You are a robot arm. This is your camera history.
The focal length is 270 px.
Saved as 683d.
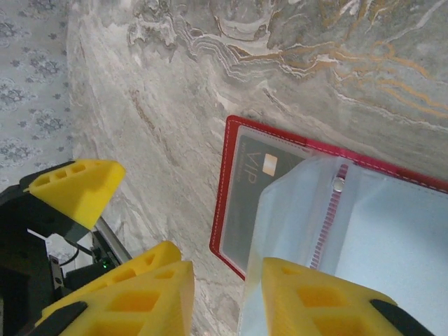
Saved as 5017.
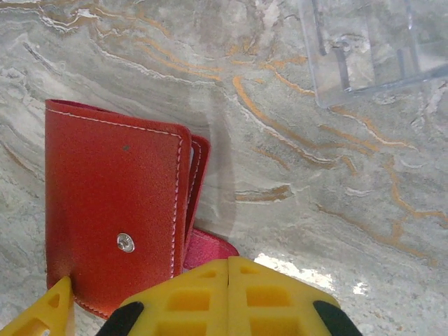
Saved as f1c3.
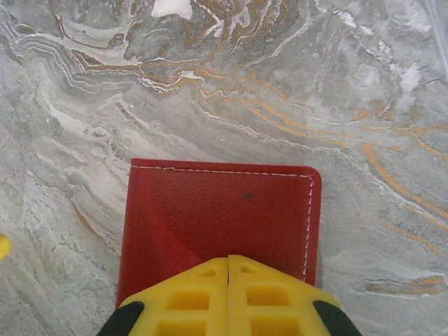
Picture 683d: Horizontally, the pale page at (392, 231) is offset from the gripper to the right.
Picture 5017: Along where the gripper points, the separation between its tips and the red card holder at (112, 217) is 0.022 m.
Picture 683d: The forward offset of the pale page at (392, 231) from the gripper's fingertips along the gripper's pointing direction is 0.022 m.
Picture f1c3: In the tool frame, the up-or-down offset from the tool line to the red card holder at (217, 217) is 0.014 m up.
